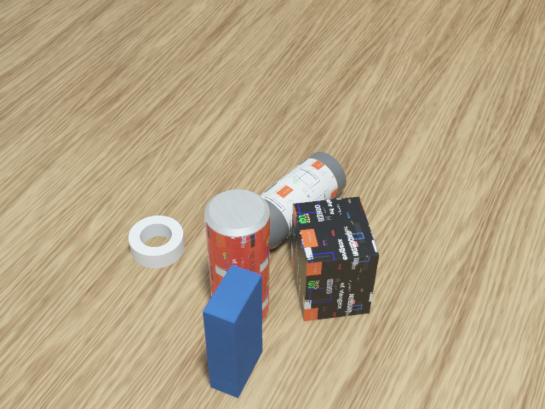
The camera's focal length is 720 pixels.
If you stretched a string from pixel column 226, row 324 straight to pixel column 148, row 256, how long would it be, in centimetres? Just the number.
18.6
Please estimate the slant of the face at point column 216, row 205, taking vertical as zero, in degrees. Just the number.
90
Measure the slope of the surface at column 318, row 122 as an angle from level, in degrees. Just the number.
0
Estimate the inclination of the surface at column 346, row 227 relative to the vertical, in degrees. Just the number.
90
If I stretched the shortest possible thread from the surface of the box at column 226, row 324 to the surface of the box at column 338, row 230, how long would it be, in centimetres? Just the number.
5.0
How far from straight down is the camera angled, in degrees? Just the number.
45
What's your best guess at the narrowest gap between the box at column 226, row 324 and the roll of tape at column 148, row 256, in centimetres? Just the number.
11.3
